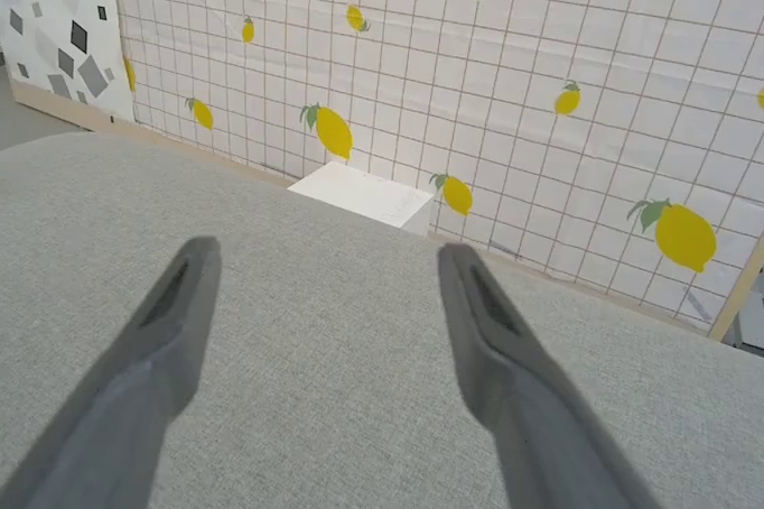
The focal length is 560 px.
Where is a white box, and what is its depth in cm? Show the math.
Pixel: (339, 185)
Opposite edges: (309, 175), (428, 215)
Span in the image = sqrt((428 - 309)^2 + (215 - 175)^2) = 126 px
Real span ≈ 23.5 cm
Depth = focal length * real span / span in the image = 560 * 23.5 / 126 = 104.4 cm
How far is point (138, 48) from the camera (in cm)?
129.2
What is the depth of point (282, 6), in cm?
102.9
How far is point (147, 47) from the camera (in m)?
1.275
